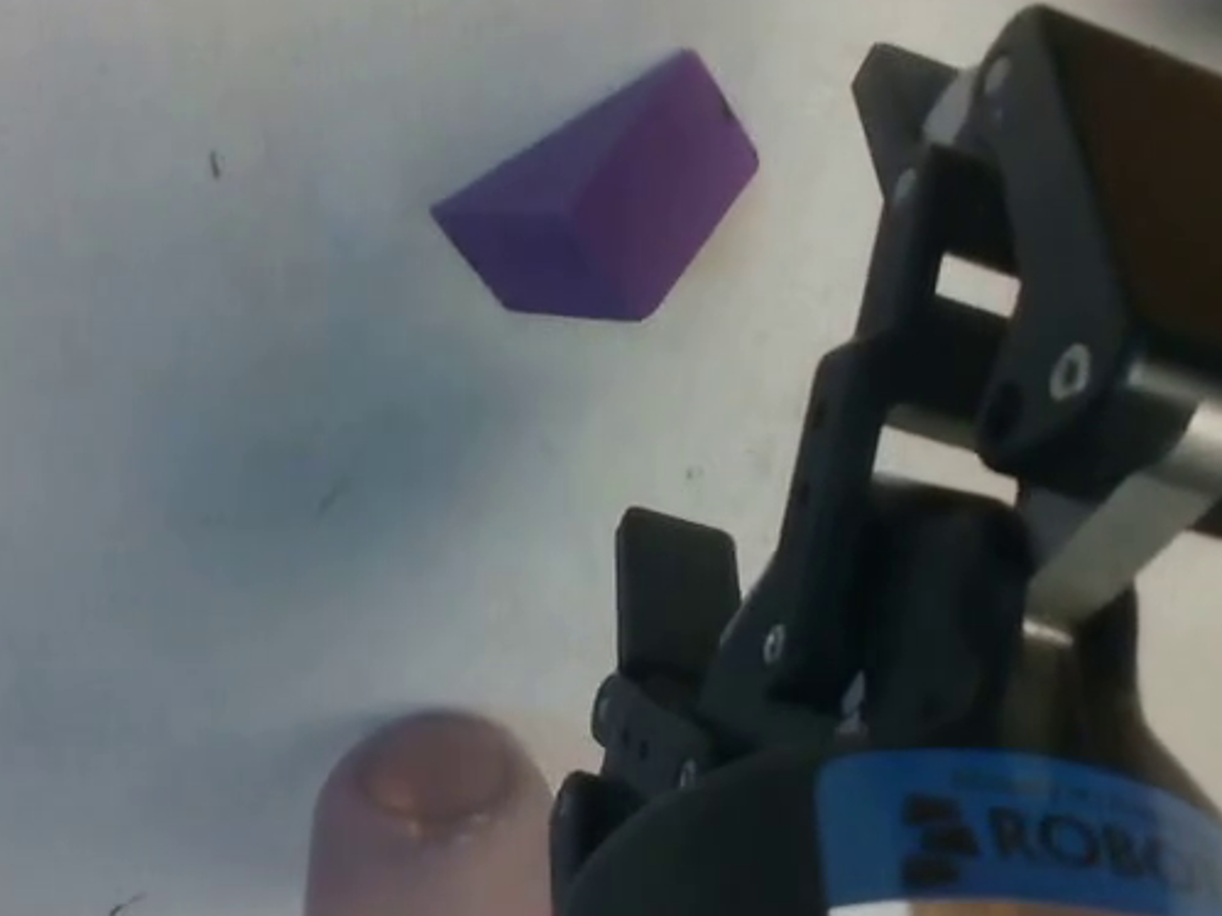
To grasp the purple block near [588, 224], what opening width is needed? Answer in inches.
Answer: 1.4 in
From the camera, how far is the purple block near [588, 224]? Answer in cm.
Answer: 25.9 cm
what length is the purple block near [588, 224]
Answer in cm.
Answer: 5.7 cm
